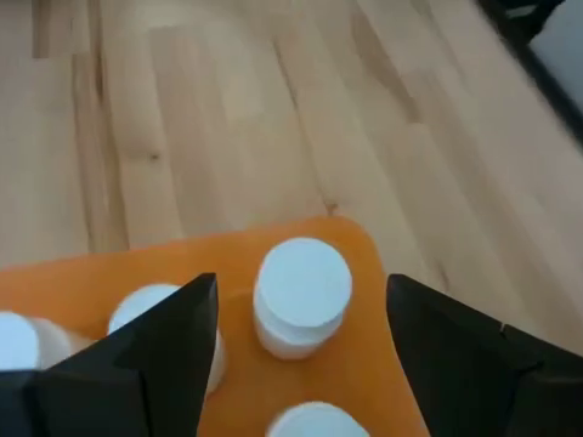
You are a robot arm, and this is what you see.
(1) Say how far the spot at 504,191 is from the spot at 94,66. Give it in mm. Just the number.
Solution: 311
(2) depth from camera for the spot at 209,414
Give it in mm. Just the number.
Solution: 194
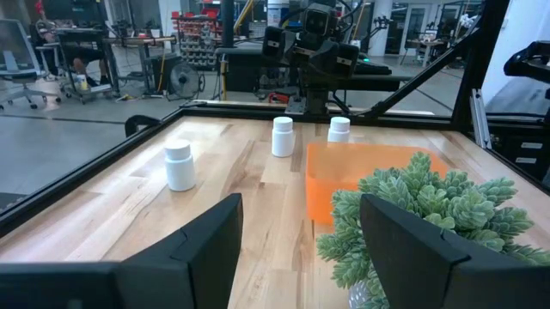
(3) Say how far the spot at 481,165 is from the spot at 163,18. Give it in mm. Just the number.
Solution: 4220
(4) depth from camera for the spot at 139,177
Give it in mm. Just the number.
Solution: 437
